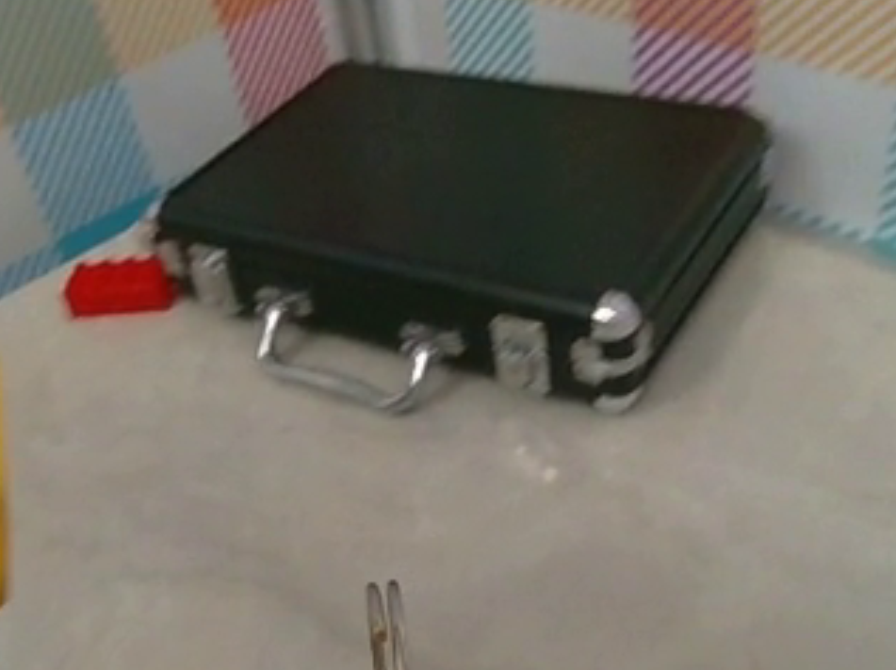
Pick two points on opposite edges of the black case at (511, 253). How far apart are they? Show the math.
True span ≈ 30.1 cm
Edges: (160, 212), (710, 277)
Span in the image = √((710 - 160)² + (277 - 212)²) = 554 px
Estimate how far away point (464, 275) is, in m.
0.529
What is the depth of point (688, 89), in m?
0.679
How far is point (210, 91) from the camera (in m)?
0.824
